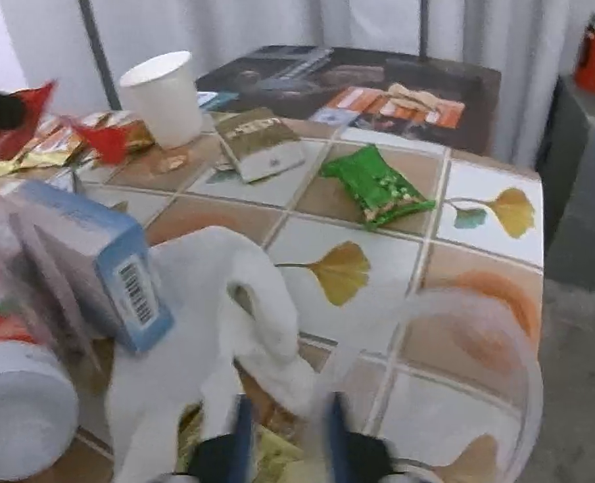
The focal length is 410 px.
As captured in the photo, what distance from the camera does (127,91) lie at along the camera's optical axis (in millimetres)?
339

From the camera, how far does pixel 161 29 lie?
1.033 meters

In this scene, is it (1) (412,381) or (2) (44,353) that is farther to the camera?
(1) (412,381)

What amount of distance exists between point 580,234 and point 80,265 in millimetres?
884

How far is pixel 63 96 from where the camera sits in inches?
43.14

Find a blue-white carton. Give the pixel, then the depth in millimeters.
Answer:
(99,246), 174 millimeters

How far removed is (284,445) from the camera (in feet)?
0.557

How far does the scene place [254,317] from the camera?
21.7 centimetres

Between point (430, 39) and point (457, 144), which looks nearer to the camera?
point (457, 144)

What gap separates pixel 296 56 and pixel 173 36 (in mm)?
453

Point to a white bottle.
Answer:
(10,411)

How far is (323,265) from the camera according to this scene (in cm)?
25.8

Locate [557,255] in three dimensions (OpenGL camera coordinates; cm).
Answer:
(57.4, -0.7, -76.8)

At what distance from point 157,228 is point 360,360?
194 mm

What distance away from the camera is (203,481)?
0.076 meters

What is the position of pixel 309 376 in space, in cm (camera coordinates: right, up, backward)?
(0.6, -6.7, -19.7)

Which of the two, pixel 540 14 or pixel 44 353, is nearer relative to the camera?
pixel 44 353

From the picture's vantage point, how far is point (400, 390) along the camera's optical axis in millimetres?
188

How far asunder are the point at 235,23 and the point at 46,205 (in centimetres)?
98.6

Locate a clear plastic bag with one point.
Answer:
(467, 305)

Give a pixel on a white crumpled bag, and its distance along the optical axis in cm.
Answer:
(211,299), 22.3 cm
